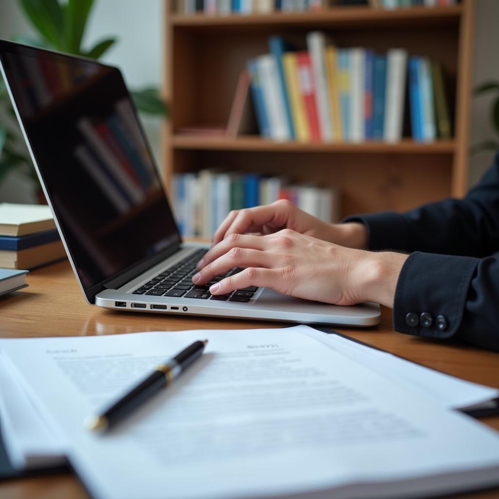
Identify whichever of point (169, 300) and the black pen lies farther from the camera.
point (169, 300)

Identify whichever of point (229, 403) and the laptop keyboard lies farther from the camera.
the laptop keyboard

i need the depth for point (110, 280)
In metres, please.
roughly 0.869 metres

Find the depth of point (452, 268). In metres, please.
roughly 0.802 metres

